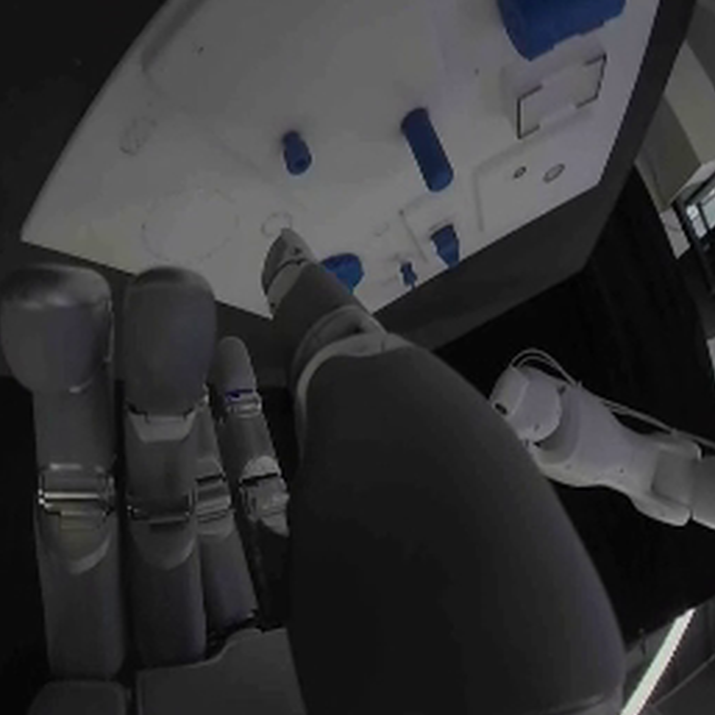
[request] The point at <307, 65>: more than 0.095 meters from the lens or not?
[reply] yes
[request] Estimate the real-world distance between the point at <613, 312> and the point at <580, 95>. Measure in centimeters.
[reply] 138.2 centimeters
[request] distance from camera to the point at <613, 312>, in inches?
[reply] 51.1 inches
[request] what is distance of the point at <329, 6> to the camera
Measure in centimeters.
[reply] 13.0 centimeters
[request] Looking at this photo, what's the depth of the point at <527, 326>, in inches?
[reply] 51.5 inches
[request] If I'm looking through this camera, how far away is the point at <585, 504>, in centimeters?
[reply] 123.1 centimeters
